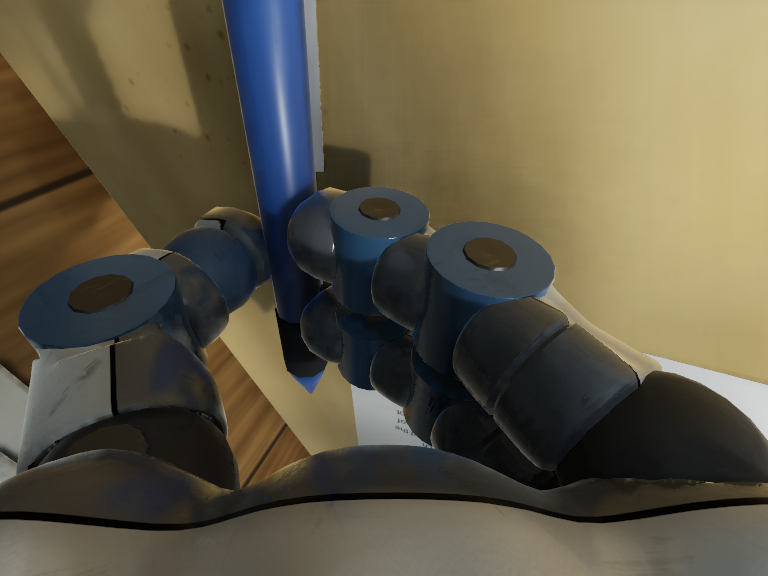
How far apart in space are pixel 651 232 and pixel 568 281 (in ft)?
0.083

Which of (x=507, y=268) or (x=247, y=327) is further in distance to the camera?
(x=247, y=327)

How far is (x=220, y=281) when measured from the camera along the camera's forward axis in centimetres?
9.1

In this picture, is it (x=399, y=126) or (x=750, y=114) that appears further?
(x=399, y=126)

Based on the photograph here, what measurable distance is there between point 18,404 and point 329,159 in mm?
240

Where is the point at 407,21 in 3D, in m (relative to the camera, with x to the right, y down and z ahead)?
(0.006, -0.065, 0.091)

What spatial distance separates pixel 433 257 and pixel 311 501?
0.043 meters

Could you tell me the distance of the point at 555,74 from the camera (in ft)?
0.283

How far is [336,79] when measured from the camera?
0.350 ft

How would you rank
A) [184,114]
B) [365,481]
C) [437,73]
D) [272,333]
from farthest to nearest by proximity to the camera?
[272,333] → [184,114] → [437,73] → [365,481]

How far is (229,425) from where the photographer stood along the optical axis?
342mm

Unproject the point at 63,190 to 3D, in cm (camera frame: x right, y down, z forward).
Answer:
(-21.3, -6.5, 25.0)

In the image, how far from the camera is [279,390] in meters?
0.242

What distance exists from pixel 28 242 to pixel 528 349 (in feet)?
0.993

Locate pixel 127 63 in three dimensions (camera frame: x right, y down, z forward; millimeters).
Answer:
(-90, -79, 132)

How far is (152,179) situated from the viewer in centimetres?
16.5

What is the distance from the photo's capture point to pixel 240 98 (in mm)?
76

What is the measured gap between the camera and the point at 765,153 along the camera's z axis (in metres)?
0.080

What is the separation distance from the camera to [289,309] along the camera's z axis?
0.111 m

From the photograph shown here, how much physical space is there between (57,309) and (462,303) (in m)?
0.074

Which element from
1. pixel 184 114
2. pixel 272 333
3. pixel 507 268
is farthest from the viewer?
pixel 272 333

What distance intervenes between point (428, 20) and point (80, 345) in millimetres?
100
